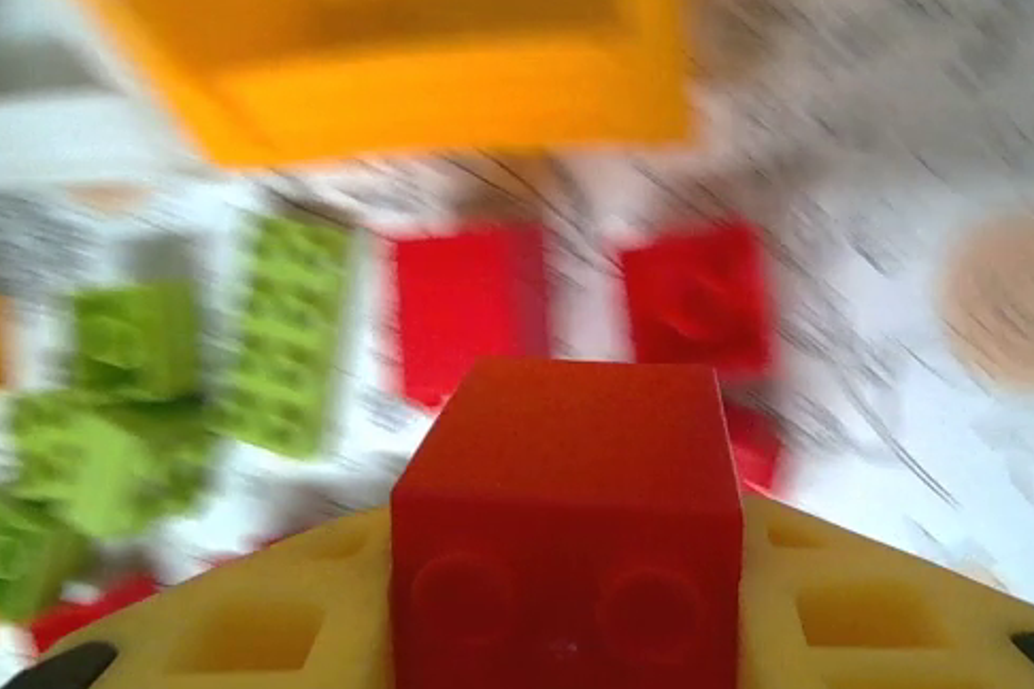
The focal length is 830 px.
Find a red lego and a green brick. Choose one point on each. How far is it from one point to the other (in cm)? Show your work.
Red lego: pixel (569, 502), depth ≈ 6.6 cm
Green brick: pixel (15, 558), depth ≈ 24.4 cm
Difference in the image plane ≈ 17.7 cm
Depth difference = 24.4 − 6.6 = 17.8 cm
Distance = √(difference in the image plane² + depth difference²) = √(17.7² + 17.8²) = 25.1 cm
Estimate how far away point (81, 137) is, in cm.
21.1
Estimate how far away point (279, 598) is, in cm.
7.0
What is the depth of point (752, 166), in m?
0.195
